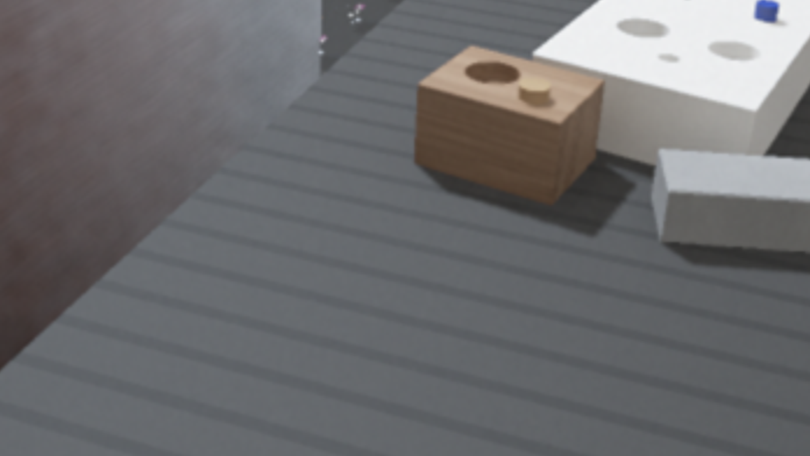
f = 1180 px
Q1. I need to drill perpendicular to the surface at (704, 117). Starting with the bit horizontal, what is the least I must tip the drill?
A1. 0°.

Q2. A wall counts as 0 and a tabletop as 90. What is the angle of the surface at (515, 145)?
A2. 0°.

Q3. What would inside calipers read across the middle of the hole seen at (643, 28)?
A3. 2.9 cm.

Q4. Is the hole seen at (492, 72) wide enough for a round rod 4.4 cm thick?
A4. No.

